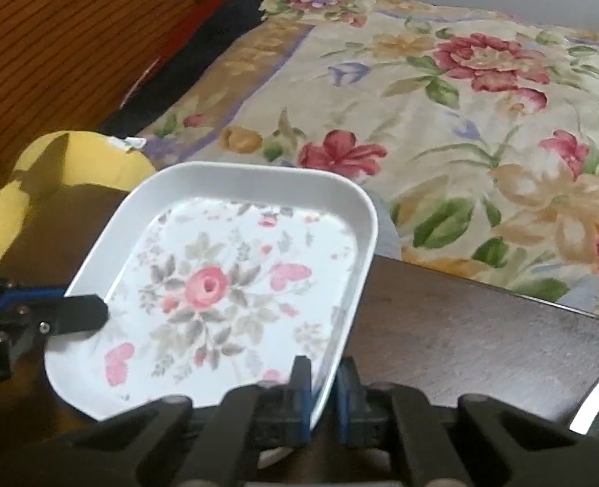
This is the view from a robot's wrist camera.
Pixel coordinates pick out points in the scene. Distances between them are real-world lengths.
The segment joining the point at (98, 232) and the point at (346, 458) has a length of 216 mm.
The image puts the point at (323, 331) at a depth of 157 mm.
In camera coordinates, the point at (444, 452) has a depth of 65 mm.
